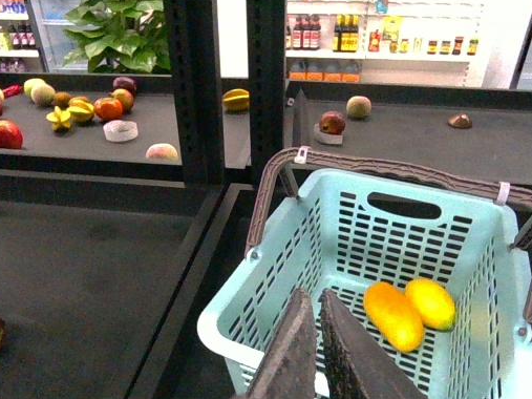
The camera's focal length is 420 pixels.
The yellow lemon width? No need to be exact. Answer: Probably around 0.05 m.
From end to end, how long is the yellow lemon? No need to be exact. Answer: 0.08 m end to end.
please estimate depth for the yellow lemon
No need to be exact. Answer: It's roughly 0.60 m from the lens.
